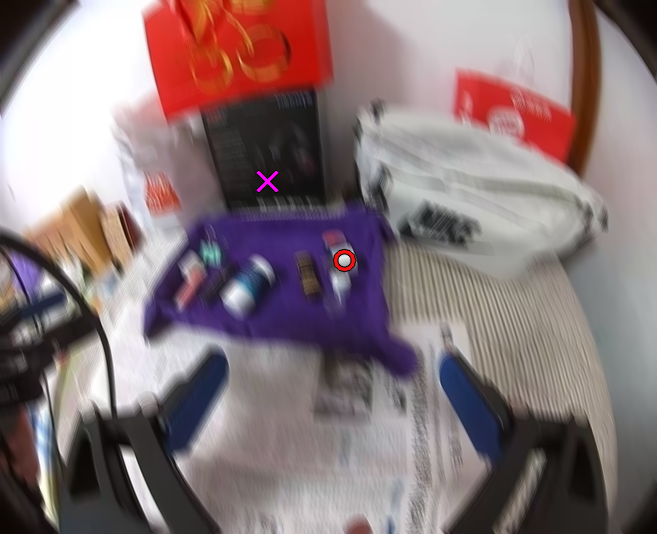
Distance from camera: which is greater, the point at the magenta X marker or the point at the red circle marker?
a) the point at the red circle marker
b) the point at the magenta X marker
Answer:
b
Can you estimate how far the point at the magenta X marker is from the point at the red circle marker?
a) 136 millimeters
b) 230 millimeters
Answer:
b
